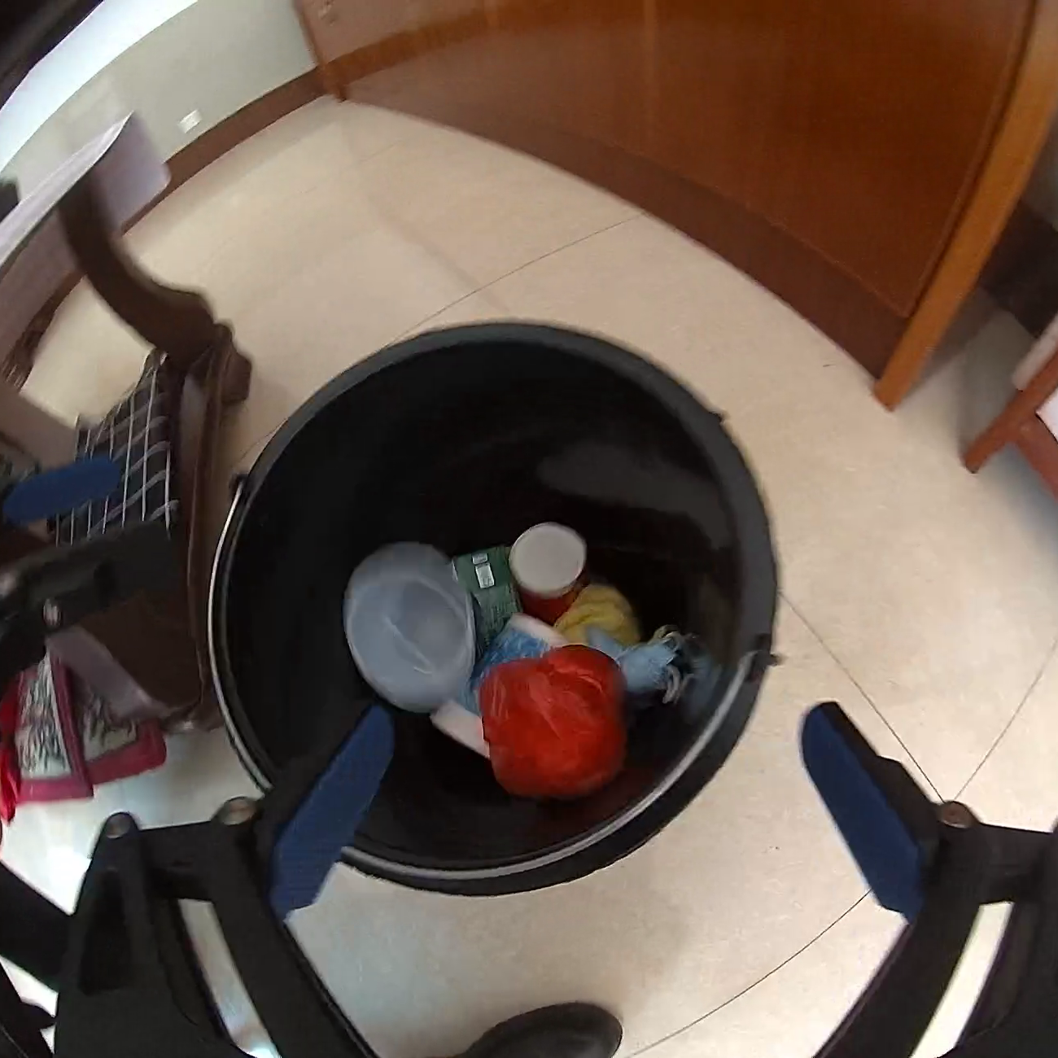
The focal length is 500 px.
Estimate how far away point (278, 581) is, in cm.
22.0
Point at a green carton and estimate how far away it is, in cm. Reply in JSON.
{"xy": [487, 583], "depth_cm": 33.5}
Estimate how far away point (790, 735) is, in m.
0.37
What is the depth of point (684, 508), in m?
0.24
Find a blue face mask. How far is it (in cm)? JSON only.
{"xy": [662, 664], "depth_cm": 26.3}
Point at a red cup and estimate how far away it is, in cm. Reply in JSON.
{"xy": [548, 570], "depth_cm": 34.1}
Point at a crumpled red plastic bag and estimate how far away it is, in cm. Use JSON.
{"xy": [557, 721], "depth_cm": 21.8}
